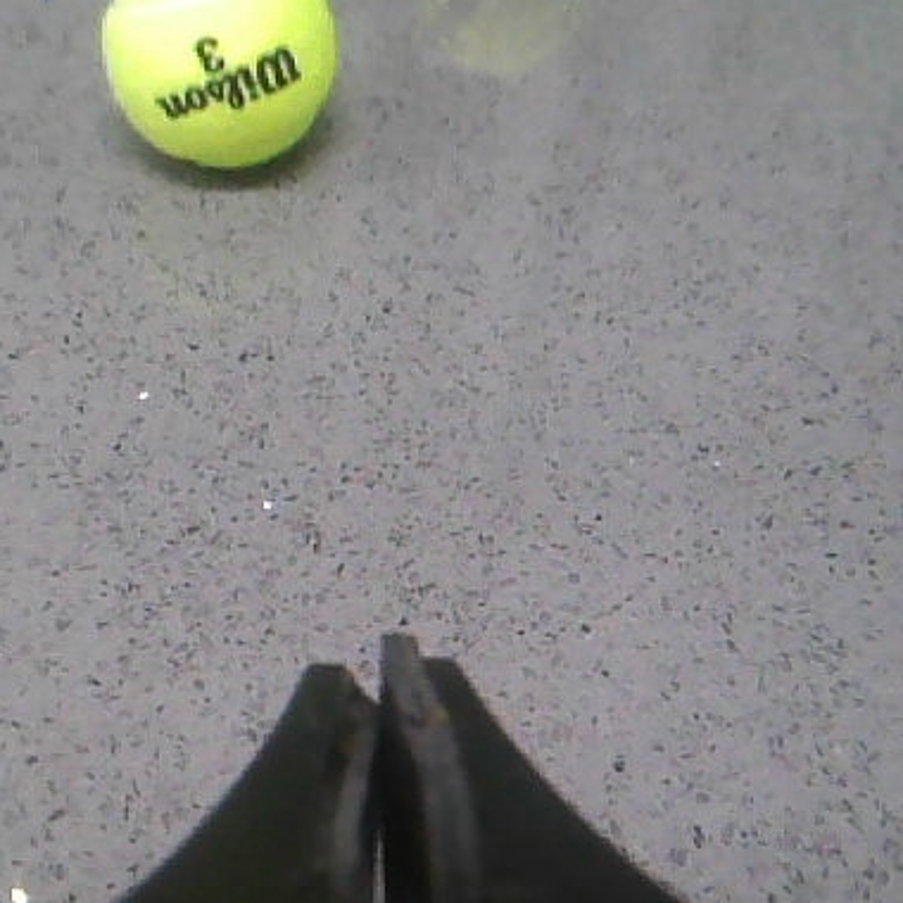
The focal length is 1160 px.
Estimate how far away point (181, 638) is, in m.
0.26
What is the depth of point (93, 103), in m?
0.39
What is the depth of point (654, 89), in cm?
41.0
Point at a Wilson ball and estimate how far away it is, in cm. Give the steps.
Pixel: (217, 43)
Edges: (103, 61), (336, 61)
Apparent size = 336 - 103 = 233 px
True size ≈ 6.8 cm
Depth = focal length × true size / apparent size = 1160 × 6.8 / 233 = 33.9 cm
